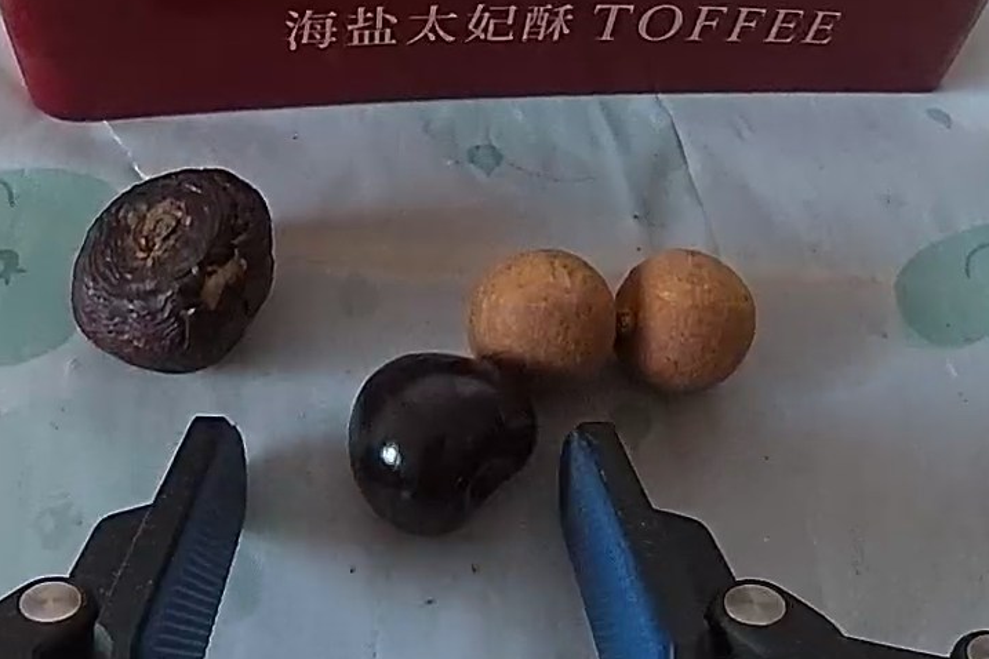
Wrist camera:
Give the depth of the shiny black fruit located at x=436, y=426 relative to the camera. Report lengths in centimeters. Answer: Approximately 11.2 cm.
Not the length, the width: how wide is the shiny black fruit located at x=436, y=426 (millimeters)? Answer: roughly 26 mm
